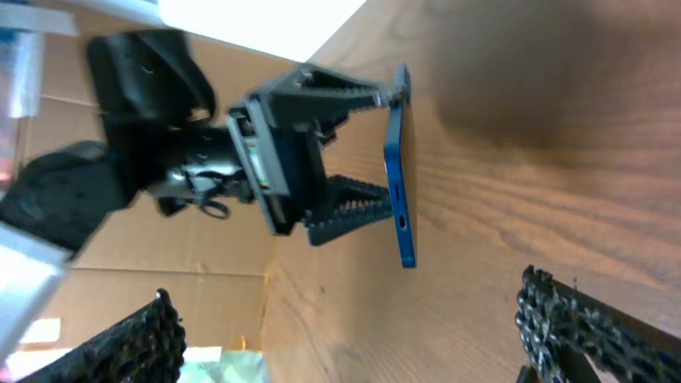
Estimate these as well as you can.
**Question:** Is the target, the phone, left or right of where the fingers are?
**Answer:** Right

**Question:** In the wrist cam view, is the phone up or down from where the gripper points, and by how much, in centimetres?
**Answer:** Up by 2.5 cm

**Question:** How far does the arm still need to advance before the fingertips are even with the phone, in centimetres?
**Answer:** Roughly 9.1 cm

